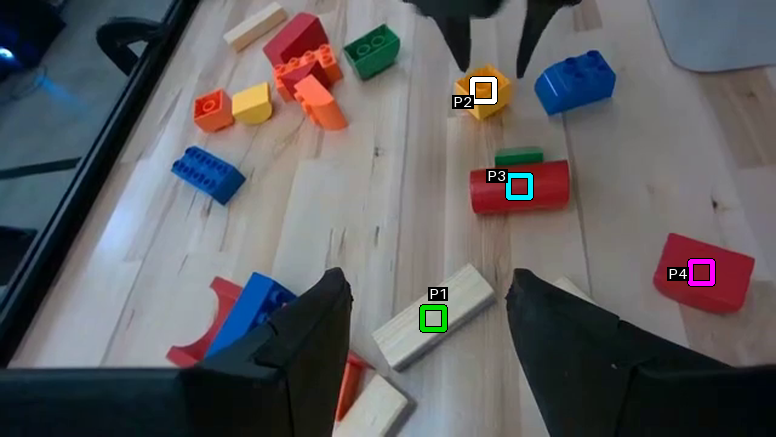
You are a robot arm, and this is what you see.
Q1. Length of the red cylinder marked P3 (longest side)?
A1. 6.2 cm

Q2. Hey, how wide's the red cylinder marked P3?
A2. 3.0 cm

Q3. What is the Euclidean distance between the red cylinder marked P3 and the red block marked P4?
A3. 10.6 cm

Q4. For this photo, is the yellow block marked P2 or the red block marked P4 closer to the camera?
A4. the red block

